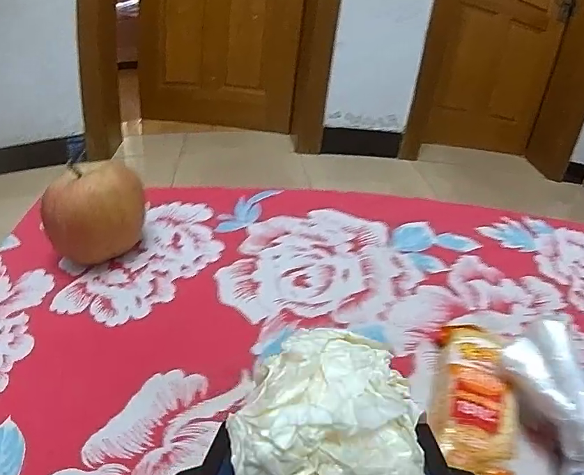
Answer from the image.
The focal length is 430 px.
The surface at (397, 215) is at a depth of thirty-four centimetres.
Of the surface at (428, 95) and the surface at (386, 210), nearest the camera position is the surface at (386, 210).
In this image, the depth of the surface at (174, 346) is roughly twenty-one centimetres.
The depth of the surface at (306, 215) is thirty-three centimetres.
Of the surface at (312, 145) and the surface at (91, 261), the one sitting further away is the surface at (312, 145).
In the real scene, the surface at (91, 261) and the surface at (306, 215) are separated by sixteen centimetres, point to point.
